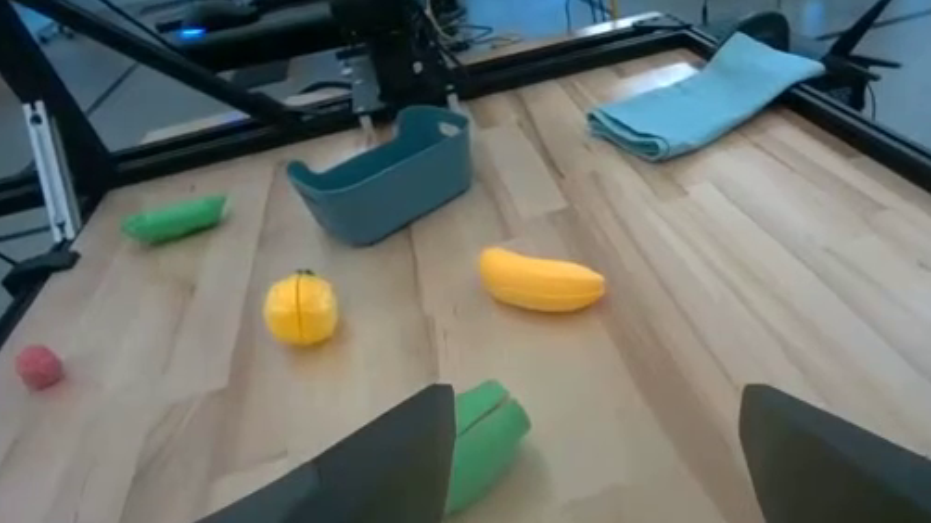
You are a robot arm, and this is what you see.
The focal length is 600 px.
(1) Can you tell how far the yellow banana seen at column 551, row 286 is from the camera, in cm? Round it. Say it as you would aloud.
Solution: Thirty-nine centimetres.
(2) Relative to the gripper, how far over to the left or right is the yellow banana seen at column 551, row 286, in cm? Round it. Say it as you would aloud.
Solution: Left by one centimetre.
